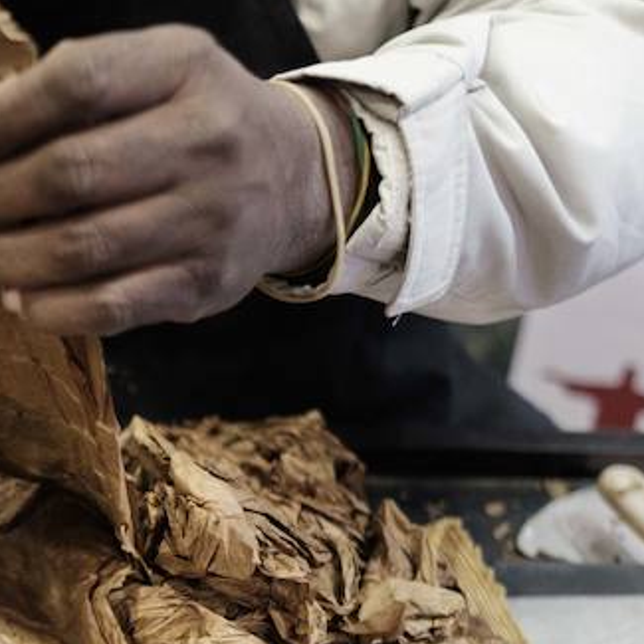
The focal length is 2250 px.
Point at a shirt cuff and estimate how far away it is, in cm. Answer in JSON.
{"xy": [405, 171], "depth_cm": 87.0}
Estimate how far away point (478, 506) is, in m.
1.123
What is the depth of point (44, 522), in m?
0.934
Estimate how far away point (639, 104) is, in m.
0.946
